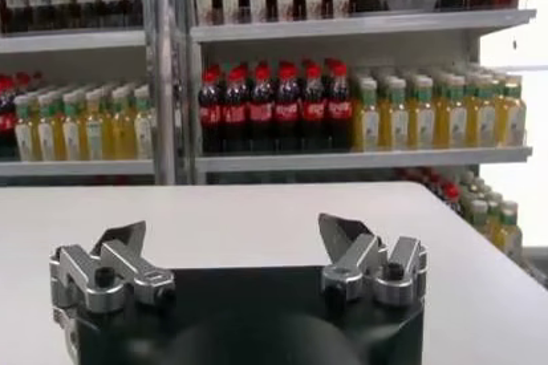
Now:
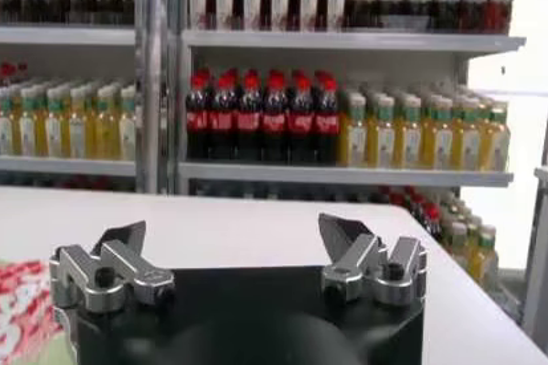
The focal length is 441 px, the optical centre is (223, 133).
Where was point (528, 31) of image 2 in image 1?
[539, 4]
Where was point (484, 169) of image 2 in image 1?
[502, 144]
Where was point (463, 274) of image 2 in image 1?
[482, 238]
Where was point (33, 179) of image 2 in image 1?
[53, 182]
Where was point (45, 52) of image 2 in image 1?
[59, 59]
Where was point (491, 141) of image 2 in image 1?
[507, 116]
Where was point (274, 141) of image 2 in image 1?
[287, 130]
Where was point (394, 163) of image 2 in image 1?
[410, 145]
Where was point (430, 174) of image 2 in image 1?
[447, 153]
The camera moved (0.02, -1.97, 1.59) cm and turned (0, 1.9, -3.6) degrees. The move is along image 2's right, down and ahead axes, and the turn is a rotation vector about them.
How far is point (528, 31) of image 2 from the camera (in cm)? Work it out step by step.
In image 1: (539, 4)
Lens distortion: small
Without the rotation = (539, 4) rotated by (0, -1.9, 3.6) degrees = (525, 26)
Disparity in y = 26 - 31 = -5 px, too small to triangulate
Depth ~ 149.6 cm
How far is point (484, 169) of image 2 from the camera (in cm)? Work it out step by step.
In image 1: (502, 144)
Lens distortion: small
Without the rotation = (502, 144) rotated by (0, -1.9, 3.6) degrees = (481, 160)
Disparity in y = 160 - 169 = -9 px, too small to triangulate
Depth ~ 116.4 cm
